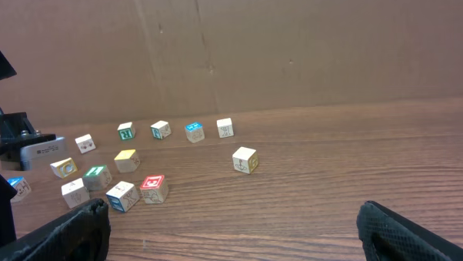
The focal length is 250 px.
State the lateral offset of the red-faced cube @ (x=154, y=186) with respect to the gripper tips.
[A] 4.9 in left
[B] 4.9 in right
Answer:
A
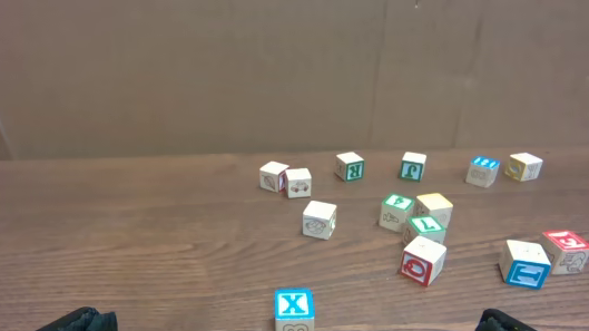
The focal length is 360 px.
State the lateral offset of the green-bordered white cube @ (x=396, y=205) with respect to the gripper tips.
[A] 5.0 in right
[B] 5.0 in left
Answer:
A
